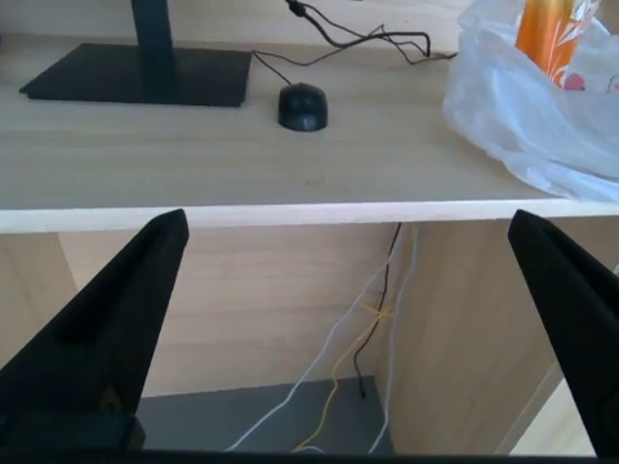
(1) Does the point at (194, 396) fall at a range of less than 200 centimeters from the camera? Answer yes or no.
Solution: Yes.
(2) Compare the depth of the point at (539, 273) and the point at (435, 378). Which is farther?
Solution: The point at (435, 378).
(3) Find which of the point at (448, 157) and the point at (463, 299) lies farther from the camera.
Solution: The point at (463, 299).
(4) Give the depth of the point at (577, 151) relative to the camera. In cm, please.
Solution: ~31.5 centimeters.
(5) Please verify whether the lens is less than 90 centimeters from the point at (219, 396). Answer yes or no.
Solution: No.
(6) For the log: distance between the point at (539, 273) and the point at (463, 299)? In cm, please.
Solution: ~64.0 centimeters.
